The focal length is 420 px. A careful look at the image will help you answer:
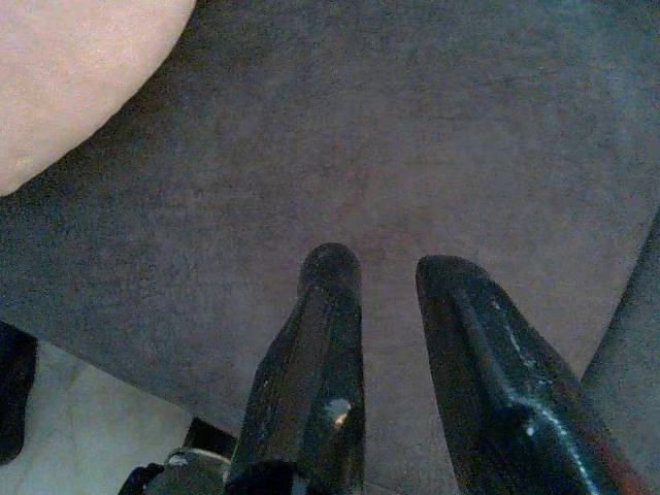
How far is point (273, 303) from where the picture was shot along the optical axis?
21.0 centimetres

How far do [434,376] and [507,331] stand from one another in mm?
26

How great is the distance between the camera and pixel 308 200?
20.9cm

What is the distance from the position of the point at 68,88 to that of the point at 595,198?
0.886ft

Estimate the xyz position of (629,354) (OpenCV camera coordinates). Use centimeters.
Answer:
(18.6, 6.9, 25.9)

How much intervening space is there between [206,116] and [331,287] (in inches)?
6.10

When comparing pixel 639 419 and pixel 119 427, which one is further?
pixel 119 427

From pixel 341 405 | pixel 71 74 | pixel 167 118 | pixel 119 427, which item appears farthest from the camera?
pixel 119 427

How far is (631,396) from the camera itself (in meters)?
0.26

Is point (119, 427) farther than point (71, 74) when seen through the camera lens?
Yes

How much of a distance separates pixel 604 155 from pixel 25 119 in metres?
0.29

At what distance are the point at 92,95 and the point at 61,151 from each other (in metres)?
0.02

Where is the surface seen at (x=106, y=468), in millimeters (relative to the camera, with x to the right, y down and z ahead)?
(-318, 320, 591)

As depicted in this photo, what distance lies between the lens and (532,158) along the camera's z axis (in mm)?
236

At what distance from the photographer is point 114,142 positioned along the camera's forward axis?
0.20m

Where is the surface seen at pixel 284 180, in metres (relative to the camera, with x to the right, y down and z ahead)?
(-0.023, -0.031, 0.207)

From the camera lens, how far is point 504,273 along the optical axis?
0.23 metres

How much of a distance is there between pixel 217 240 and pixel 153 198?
0.119 ft

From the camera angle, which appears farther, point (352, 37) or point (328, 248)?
point (352, 37)

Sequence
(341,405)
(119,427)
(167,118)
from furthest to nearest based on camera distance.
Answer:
1. (119,427)
2. (167,118)
3. (341,405)

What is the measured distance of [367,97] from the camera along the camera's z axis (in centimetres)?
21.7

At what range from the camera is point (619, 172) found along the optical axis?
254 millimetres

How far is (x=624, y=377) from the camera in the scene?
25.8 cm
